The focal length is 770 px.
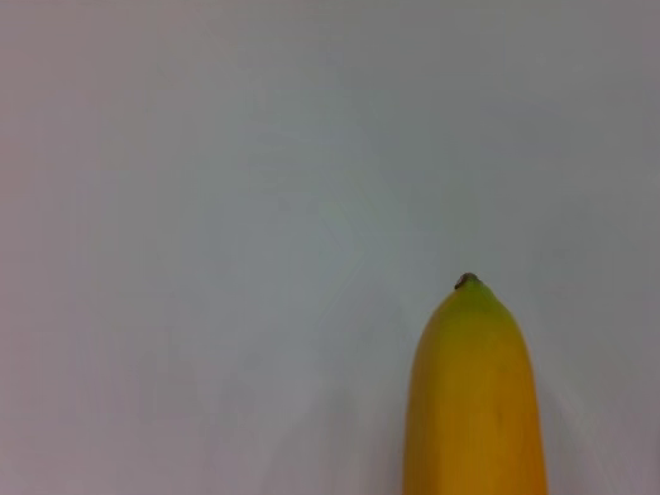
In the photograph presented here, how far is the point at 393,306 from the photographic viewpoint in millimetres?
293

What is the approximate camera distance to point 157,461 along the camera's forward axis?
24.4cm

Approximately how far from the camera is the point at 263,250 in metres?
0.30

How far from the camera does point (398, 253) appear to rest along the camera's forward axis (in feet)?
1.02

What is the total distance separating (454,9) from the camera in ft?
1.41

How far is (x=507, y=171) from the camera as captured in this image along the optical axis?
0.35 metres

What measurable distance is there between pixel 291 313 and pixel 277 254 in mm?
29

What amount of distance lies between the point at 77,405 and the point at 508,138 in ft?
0.74

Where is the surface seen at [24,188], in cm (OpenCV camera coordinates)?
(-12.4, -2.4, 31.2)

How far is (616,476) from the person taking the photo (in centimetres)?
25.8

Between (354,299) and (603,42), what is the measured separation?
0.23 meters

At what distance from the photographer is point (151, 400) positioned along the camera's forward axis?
25.7cm

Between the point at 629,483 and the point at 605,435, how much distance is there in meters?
0.02

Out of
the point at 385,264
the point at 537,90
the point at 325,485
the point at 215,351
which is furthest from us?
the point at 537,90

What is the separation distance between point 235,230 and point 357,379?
0.08 m

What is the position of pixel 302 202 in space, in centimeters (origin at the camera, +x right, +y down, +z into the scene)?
(-1.1, -1.9, 32.3)

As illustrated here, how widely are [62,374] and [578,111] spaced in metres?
0.27

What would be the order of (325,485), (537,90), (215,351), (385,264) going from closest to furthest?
(325,485) → (215,351) → (385,264) → (537,90)

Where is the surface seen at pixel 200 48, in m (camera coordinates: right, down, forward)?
(-0.065, -0.100, 0.384)

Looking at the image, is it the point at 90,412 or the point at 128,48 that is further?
the point at 128,48

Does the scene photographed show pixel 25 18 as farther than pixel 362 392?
Yes

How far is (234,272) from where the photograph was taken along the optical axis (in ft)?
0.97

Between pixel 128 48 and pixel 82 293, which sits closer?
pixel 82 293
